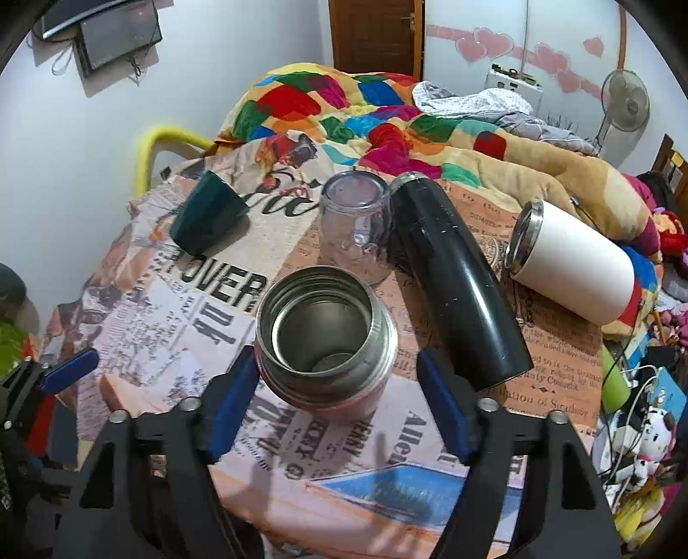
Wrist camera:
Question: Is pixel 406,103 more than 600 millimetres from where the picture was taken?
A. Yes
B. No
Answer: A

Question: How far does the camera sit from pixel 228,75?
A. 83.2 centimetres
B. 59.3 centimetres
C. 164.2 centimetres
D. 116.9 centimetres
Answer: D

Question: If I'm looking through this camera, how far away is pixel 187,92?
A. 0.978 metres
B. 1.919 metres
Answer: A

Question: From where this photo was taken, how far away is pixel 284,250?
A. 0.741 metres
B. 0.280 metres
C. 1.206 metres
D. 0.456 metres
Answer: B

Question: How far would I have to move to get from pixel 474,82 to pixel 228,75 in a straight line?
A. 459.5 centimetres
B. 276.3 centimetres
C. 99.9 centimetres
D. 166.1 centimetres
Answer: D

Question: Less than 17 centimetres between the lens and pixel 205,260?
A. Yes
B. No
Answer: B

